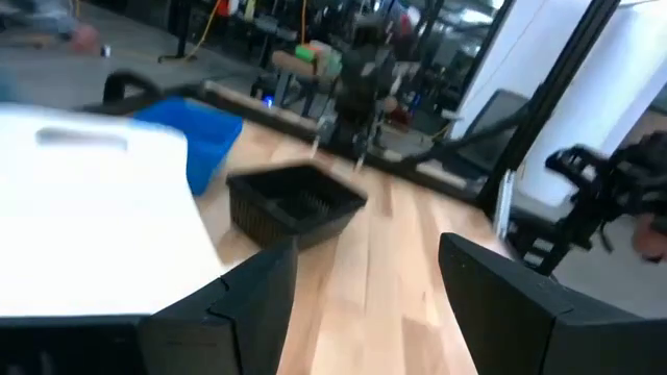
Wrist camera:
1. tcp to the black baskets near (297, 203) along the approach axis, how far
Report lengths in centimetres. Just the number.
35.9
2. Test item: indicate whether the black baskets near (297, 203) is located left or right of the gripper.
left
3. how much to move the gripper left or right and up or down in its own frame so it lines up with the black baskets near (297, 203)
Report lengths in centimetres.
left by 6.9, down by 13.0
